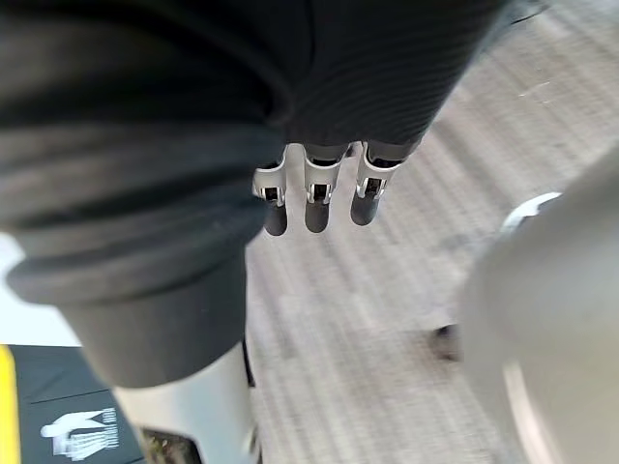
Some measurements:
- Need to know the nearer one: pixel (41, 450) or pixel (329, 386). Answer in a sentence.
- Comparing how far pixel (41, 450) and pixel (329, 386) are from the camera, the nearer is pixel (41, 450).
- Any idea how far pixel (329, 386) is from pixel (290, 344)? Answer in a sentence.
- The vector from pixel (329, 386) to pixel (290, 344) has a length of 11.9 centimetres.
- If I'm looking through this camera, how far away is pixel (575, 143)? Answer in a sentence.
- The range from the camera to pixel (575, 143) is 49.3 centimetres.
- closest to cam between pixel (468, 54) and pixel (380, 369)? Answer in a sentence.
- Of pixel (468, 54) and pixel (380, 369), the one in front from the camera's view is pixel (468, 54).
